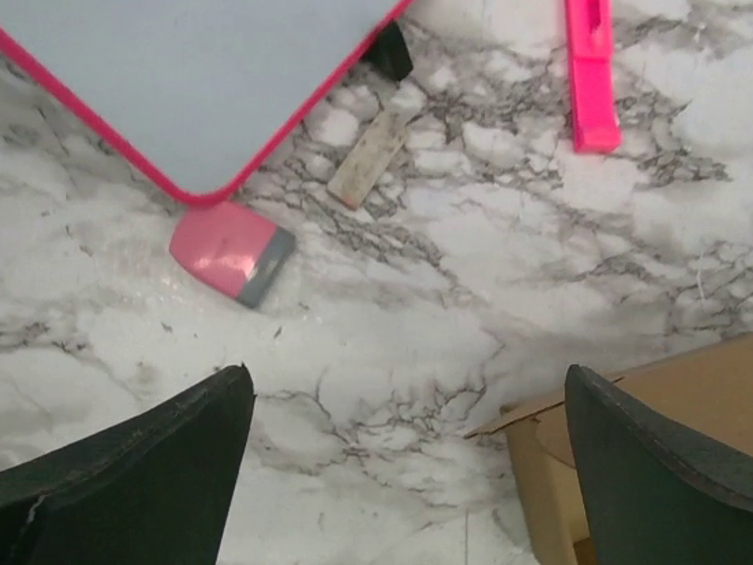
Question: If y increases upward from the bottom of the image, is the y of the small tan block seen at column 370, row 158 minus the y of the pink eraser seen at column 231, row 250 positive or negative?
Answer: positive

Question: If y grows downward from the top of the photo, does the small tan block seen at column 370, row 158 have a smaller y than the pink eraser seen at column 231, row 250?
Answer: yes

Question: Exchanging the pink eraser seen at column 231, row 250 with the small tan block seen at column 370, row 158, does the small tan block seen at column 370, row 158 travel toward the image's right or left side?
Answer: left

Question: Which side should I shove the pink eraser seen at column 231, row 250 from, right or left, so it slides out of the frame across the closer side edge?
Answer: right

